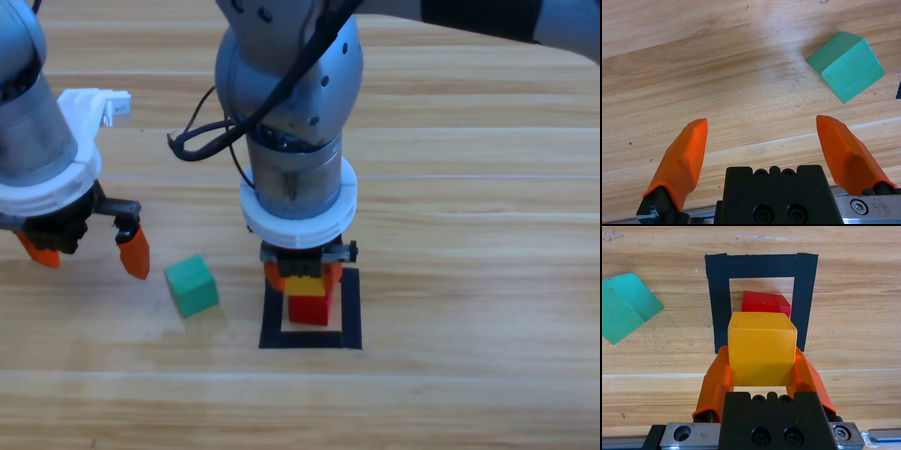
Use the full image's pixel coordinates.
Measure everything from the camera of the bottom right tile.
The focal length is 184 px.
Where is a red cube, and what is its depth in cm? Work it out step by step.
Pixel: (765, 303)
Opposite edges: (742, 300), (790, 307)
Span in pixels = sqrt((790 - 742)**2 + (307 - 300)**2) = 49 px
True span ~ 3.9 cm
Distance from the camera = focal length * true span / span in pixels = 184 * 3.9 / 49 = 14.6 cm
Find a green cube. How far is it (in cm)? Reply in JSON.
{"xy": [625, 312], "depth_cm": 14.4}
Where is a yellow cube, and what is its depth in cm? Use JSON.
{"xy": [762, 347], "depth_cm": 11.5}
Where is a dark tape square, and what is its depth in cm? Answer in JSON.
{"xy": [719, 296], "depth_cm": 18.1}
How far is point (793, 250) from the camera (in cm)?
16.3
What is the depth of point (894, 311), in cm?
19.3
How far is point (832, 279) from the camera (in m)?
0.176
